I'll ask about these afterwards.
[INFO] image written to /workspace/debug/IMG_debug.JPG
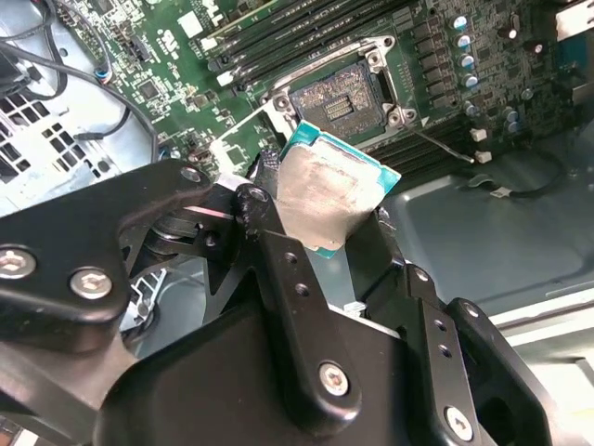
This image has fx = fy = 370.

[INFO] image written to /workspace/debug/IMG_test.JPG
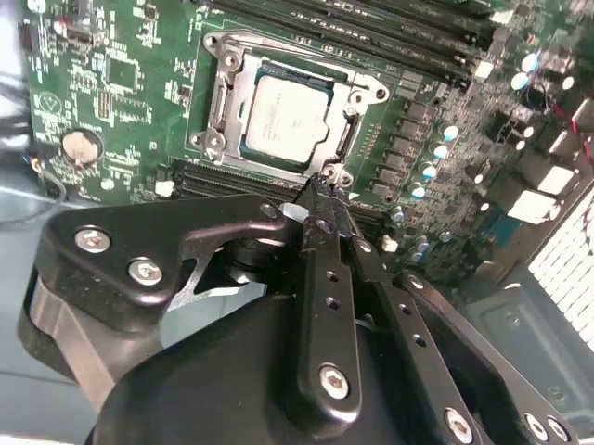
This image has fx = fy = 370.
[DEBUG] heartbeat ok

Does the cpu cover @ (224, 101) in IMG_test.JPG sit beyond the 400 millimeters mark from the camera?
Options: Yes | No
No
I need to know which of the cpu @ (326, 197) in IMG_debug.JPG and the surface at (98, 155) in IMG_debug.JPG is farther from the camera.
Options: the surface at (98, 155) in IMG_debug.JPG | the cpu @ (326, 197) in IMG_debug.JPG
the surface at (98, 155) in IMG_debug.JPG
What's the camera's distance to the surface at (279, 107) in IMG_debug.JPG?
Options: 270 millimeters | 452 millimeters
270 millimeters
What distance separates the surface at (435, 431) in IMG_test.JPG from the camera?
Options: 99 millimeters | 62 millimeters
62 millimeters
